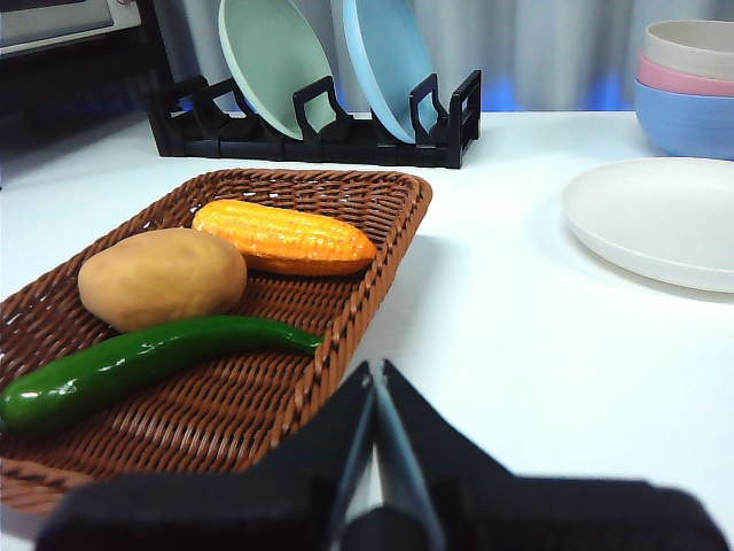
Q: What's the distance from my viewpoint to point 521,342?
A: That's 30.7 centimeters.
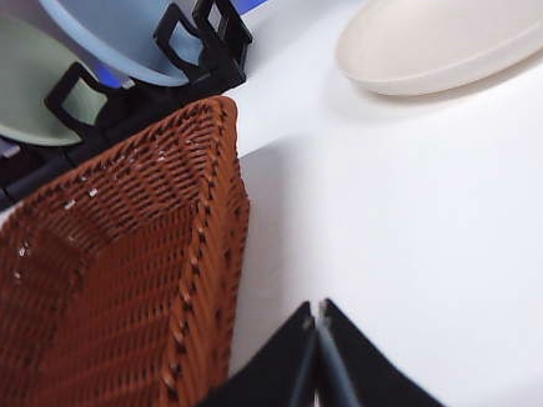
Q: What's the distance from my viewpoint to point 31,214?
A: That's 41.9 centimeters.
